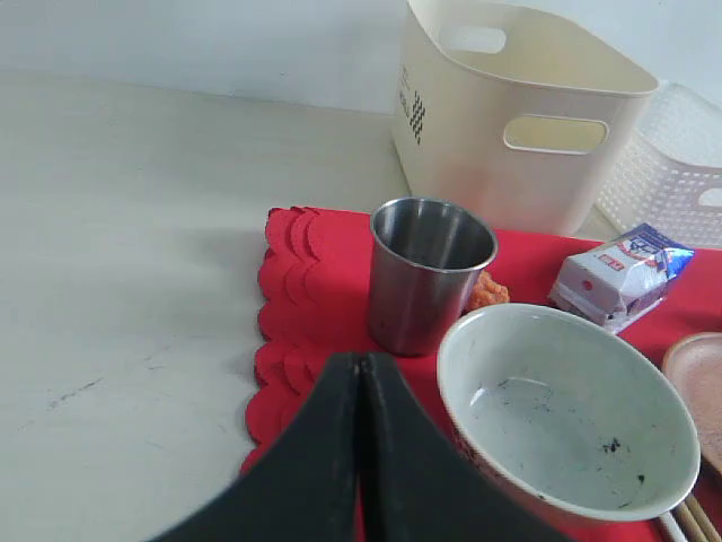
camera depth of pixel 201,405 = 12.0in
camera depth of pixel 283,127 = 23.9in
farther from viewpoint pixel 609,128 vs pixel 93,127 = pixel 93,127
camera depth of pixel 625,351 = 11.7in
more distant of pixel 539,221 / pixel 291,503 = pixel 539,221
